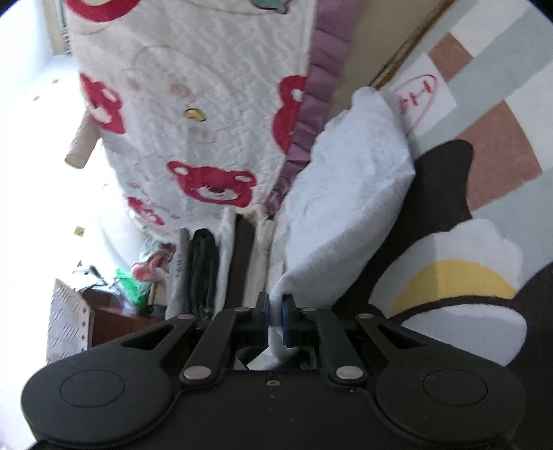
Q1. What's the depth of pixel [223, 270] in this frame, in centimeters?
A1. 57.4 cm

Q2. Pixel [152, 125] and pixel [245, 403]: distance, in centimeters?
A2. 57.0 cm

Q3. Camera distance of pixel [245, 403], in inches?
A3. 1.9 in

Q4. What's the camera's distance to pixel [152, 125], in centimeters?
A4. 47.2 cm

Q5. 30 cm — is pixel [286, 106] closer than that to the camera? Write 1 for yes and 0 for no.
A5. 0

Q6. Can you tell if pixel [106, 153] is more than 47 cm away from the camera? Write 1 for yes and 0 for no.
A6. 1

